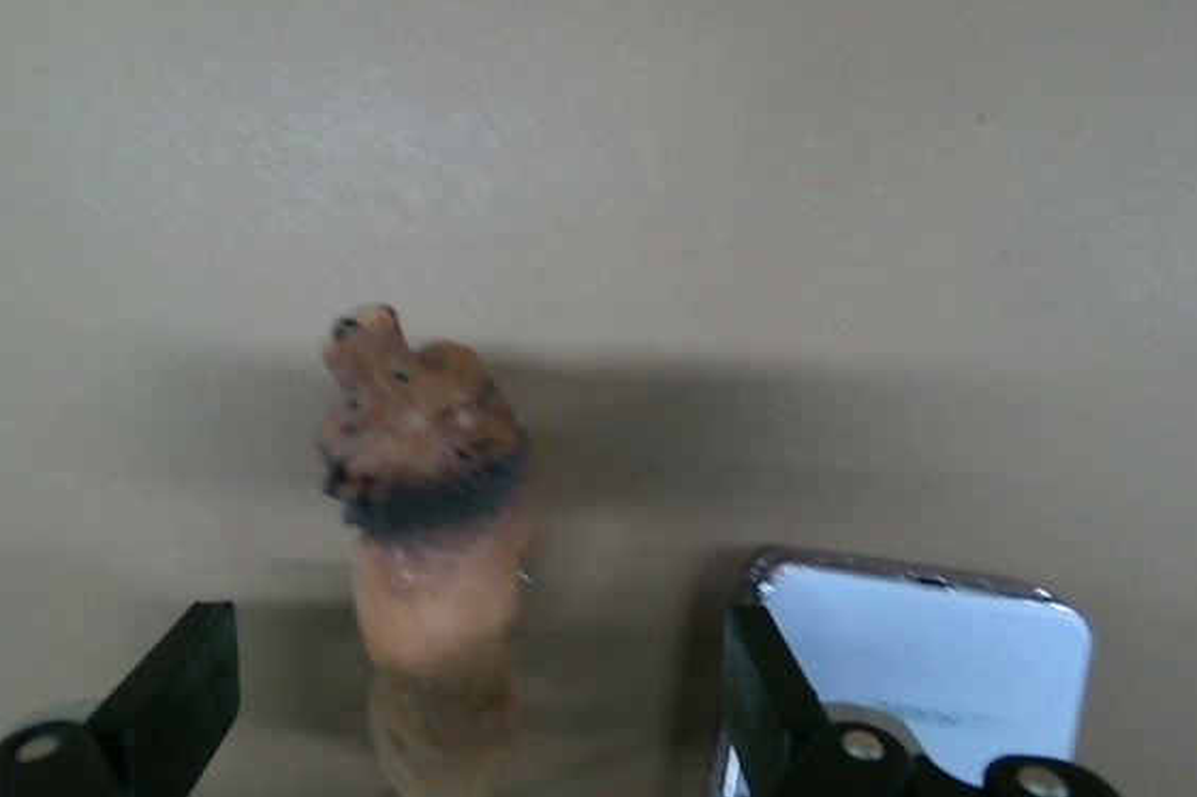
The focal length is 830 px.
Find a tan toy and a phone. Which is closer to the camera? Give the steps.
Tan toy: at (422, 439), depth ≈ 12.1 cm
Phone: at (971, 659), depth ≈ 18.9 cm
Comparison: 12.1 < 18.9
Answer: tan toy
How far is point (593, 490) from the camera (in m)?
0.195
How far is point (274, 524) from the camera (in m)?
0.193
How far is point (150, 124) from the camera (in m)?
0.187
